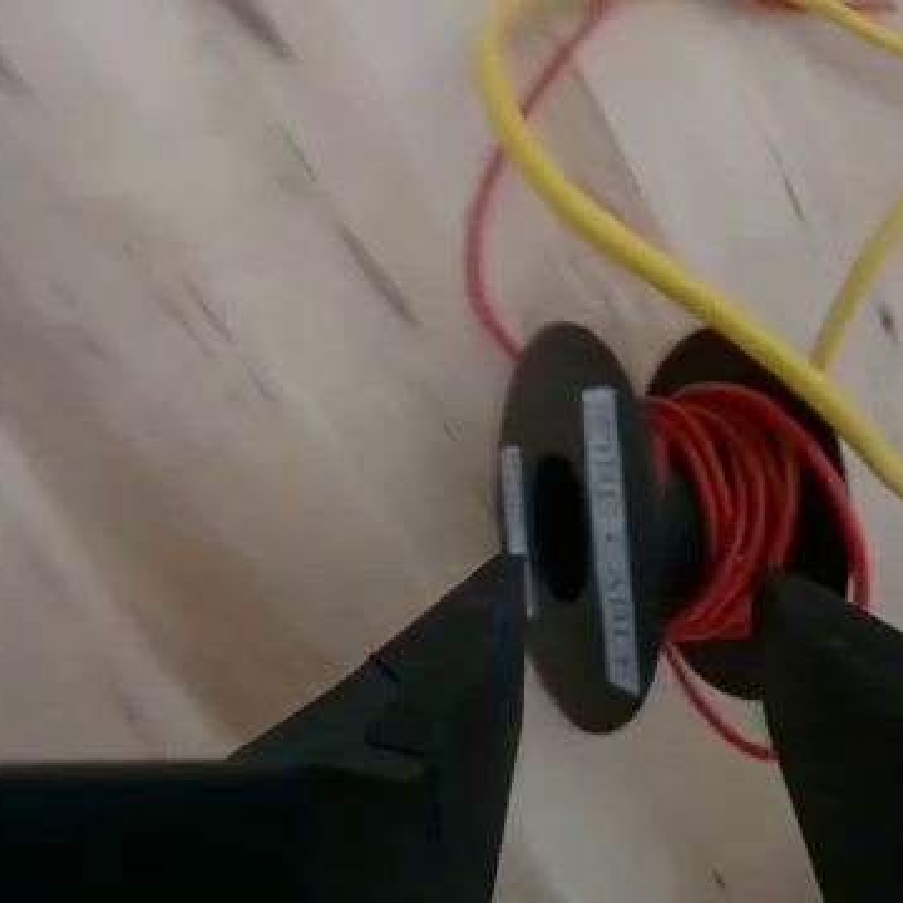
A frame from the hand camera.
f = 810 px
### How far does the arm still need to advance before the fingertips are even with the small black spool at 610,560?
Approx. 0.6 in.

